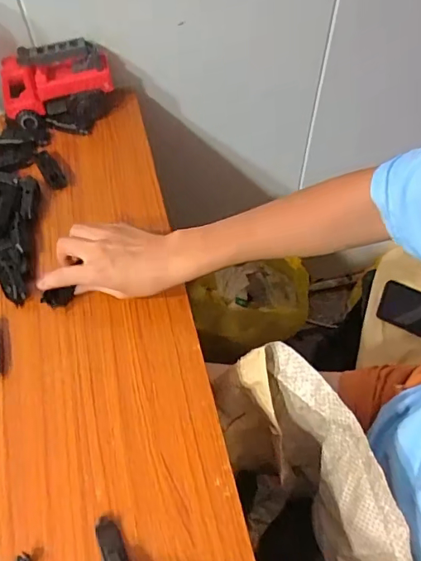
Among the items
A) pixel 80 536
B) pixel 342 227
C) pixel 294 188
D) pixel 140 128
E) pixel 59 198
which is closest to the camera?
pixel 80 536

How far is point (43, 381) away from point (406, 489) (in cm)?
35.1

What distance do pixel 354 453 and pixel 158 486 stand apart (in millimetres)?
194

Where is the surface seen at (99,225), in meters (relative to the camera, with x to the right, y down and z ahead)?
(-0.111, -0.053, 0.453)

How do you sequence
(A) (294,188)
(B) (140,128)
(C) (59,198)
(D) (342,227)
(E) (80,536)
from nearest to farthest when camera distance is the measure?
(E) (80,536)
(D) (342,227)
(C) (59,198)
(B) (140,128)
(A) (294,188)

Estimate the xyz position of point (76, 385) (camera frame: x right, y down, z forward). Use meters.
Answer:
(-0.129, 0.100, 0.426)

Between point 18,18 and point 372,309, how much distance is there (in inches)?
27.05

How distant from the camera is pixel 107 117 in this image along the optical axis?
0.619 meters

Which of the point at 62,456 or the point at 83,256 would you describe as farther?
the point at 83,256

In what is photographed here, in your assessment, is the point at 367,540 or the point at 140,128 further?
the point at 140,128

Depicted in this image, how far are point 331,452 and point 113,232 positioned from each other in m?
0.313

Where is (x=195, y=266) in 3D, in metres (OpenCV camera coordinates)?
(-0.015, -0.012, 0.428)

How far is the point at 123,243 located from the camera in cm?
43.0

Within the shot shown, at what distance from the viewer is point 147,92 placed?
0.687m

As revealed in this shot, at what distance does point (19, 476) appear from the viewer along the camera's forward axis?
0.374m

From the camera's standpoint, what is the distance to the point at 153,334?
0.457 m

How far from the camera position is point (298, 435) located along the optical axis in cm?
55.7

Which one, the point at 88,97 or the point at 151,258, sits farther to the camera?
the point at 88,97

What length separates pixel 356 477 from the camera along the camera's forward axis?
0.446m

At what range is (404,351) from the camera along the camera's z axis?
77.1cm

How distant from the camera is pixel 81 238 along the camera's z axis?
0.445m

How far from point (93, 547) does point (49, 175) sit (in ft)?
1.383

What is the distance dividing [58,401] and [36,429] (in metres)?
0.030
